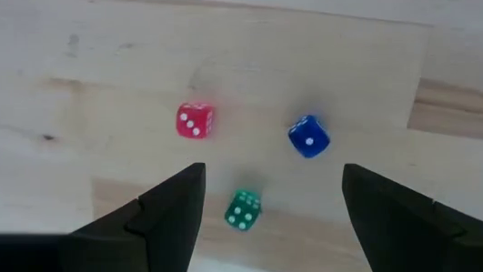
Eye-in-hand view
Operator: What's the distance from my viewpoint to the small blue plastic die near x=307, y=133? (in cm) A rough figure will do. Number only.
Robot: 13
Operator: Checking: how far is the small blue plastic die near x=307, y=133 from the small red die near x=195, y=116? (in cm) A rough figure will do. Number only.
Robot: 5
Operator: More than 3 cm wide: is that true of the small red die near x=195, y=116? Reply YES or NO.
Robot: NO.
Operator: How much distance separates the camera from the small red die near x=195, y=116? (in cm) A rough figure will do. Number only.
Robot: 13
